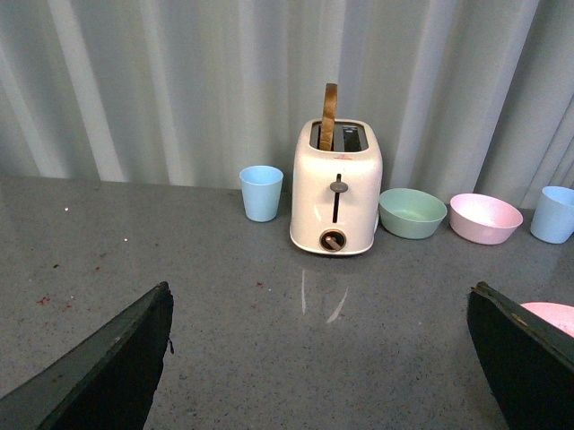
The straight-line distance between the gripper tips and the toaster at (335, 181) is 40.0 cm.
